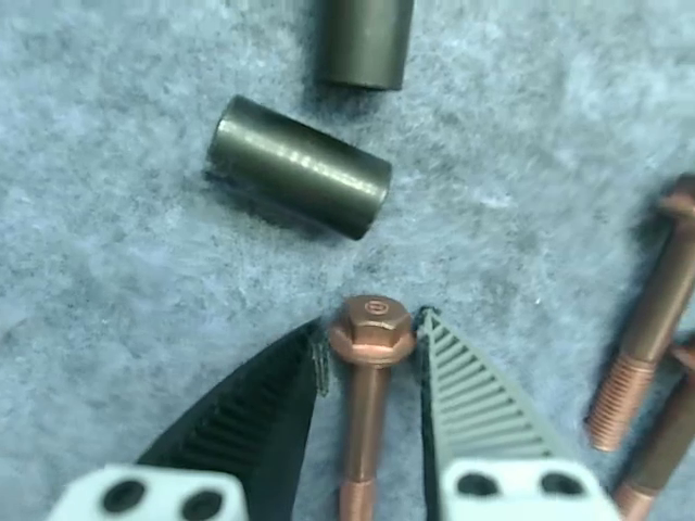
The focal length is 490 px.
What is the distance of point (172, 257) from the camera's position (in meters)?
0.11

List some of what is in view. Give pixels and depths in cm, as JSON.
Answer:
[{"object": "copper-coloured flange bolt", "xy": [364, 429], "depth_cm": 11.7}, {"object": "grey desk", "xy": [110, 305], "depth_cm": 11.2}]

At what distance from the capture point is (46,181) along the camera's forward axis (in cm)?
10.3

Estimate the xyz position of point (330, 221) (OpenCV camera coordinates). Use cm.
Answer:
(-0.3, -0.8, 9.8)

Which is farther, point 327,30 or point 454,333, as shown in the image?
point 454,333

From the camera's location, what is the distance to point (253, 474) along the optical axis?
0.268ft

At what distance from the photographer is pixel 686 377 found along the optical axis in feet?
0.41

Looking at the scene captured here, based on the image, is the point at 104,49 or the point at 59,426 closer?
the point at 104,49

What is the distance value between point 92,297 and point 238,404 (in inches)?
1.70

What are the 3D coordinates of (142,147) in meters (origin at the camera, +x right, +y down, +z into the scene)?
(-0.043, -0.024, 0.102)

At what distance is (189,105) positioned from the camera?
0.10 m

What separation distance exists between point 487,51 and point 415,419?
0.09m

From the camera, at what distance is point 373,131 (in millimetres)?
106

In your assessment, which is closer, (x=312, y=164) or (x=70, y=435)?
(x=312, y=164)

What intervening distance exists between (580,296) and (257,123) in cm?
8.8

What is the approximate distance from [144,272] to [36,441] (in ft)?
0.17

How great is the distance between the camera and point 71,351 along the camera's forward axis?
114 millimetres

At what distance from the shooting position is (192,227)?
10.8 cm
